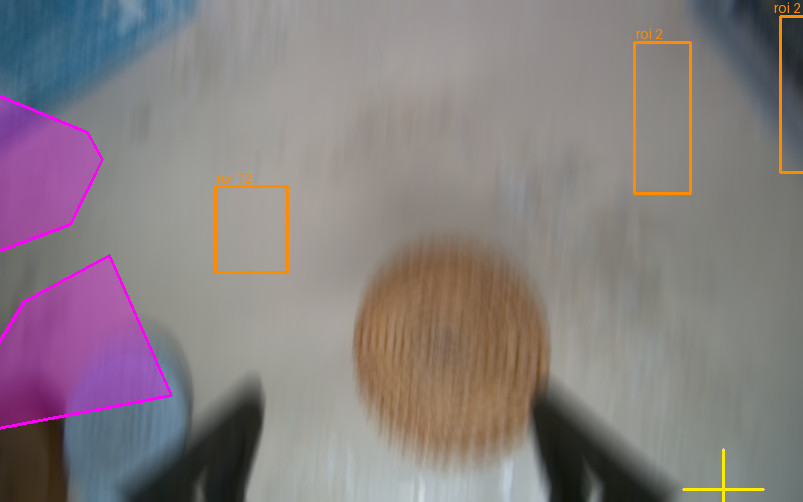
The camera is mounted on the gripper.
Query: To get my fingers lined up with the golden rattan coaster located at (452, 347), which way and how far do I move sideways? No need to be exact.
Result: right 3 centimetres
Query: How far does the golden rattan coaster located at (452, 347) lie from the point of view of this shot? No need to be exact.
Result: about 16 centimetres
